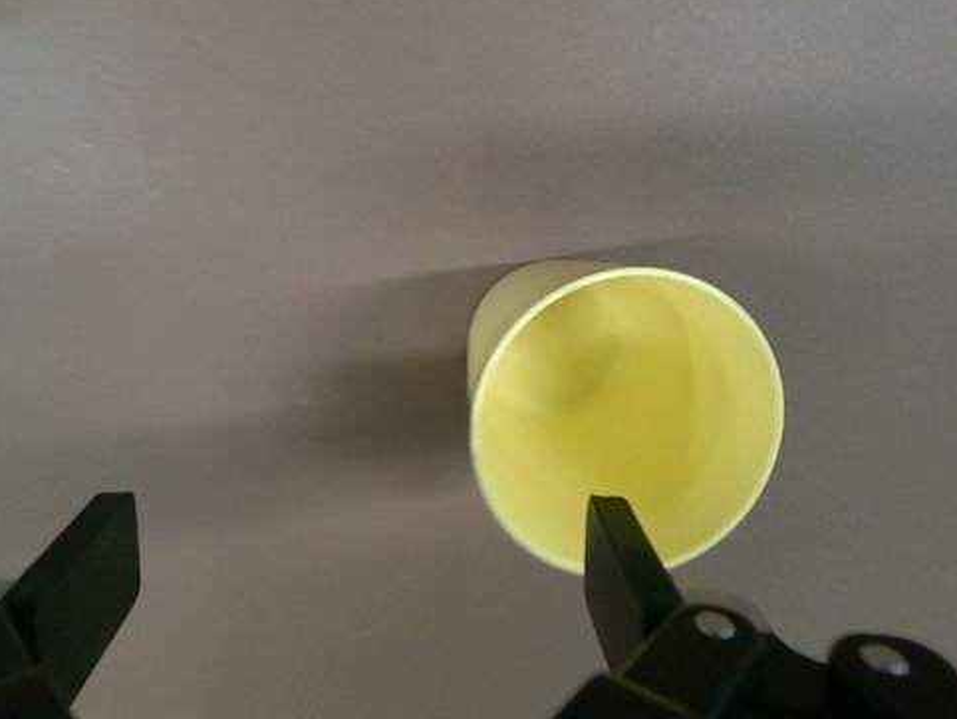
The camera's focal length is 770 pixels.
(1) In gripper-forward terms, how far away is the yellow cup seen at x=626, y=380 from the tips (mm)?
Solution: 87 mm
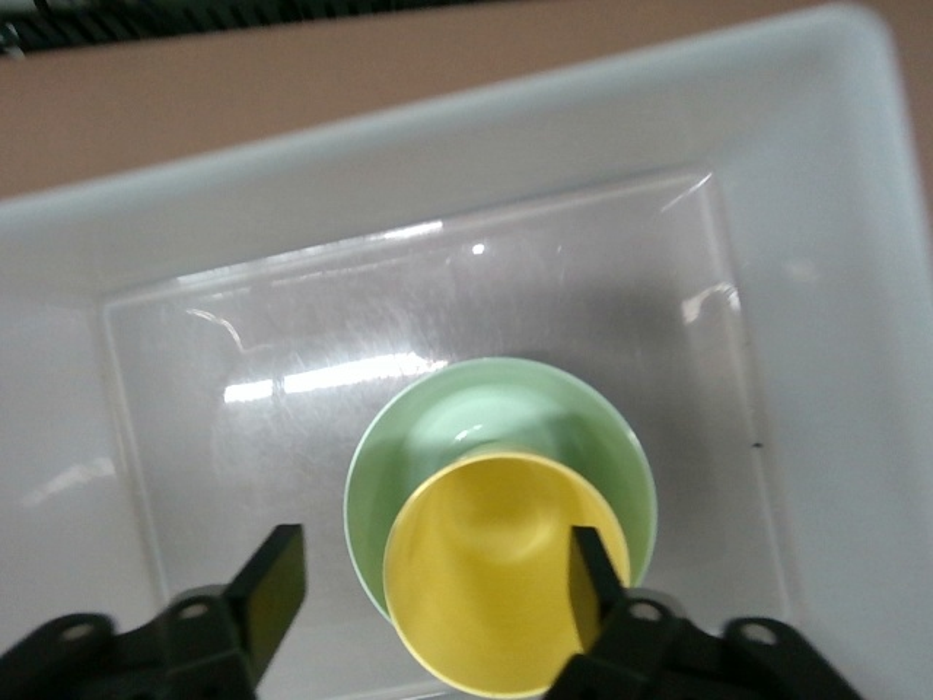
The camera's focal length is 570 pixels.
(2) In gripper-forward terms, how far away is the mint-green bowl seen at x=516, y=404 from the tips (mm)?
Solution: 91 mm
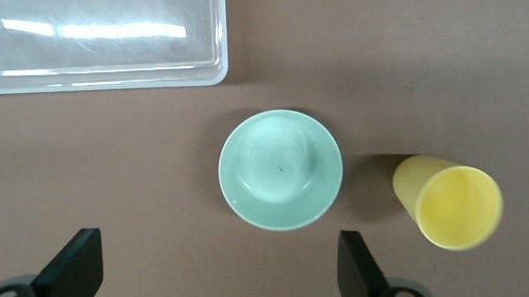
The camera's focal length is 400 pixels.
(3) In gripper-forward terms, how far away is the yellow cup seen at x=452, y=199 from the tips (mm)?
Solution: 236 mm
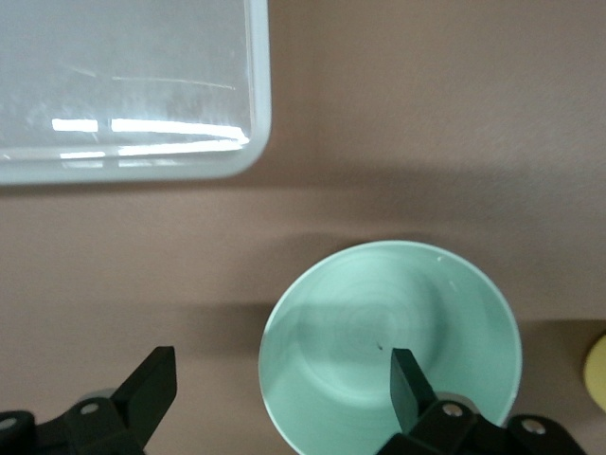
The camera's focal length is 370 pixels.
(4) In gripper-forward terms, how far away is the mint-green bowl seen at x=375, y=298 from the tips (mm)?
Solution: 43 mm
